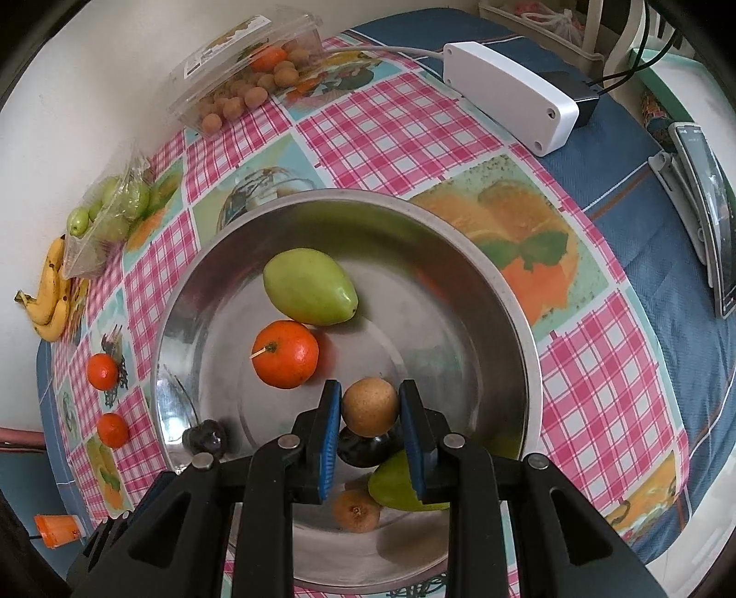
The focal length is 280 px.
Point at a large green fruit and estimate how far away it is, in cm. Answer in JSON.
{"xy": [305, 283], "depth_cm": 13.5}
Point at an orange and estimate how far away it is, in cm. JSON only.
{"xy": [287, 349], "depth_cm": 13.5}
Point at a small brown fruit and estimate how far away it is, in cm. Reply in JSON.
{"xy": [356, 511], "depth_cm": 11.8}
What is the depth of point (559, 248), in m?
0.14
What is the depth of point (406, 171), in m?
0.17
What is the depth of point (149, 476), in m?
0.18
